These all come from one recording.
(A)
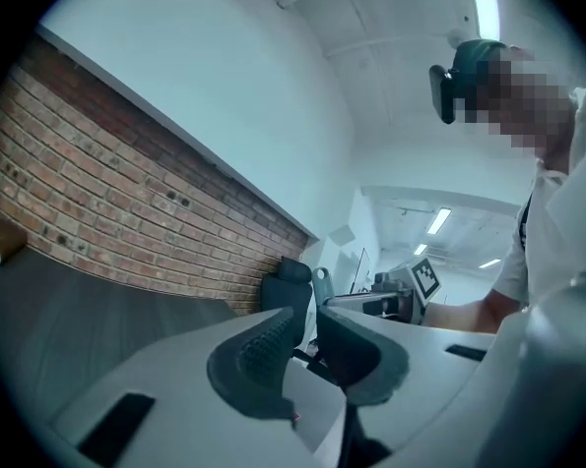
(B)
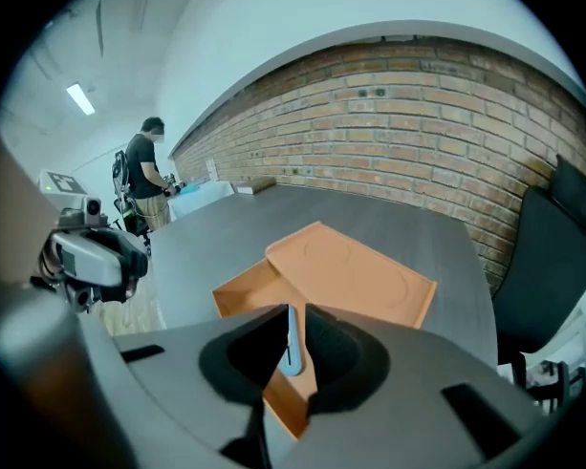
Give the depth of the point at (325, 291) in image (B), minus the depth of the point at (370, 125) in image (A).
-138.3 cm
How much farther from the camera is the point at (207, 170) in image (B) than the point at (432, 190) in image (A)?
55.1 cm
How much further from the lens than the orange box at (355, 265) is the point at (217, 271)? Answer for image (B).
~12.9 cm
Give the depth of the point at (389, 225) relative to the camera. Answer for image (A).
~371.4 cm
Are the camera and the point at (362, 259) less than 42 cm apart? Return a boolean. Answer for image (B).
True
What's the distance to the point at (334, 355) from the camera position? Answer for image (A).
~8.3 cm
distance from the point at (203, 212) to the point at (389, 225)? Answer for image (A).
~438.1 cm
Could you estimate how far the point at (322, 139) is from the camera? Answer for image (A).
~112.6 cm
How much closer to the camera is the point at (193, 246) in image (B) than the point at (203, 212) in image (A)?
22.6 cm
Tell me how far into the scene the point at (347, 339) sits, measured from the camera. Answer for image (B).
~6.2 cm
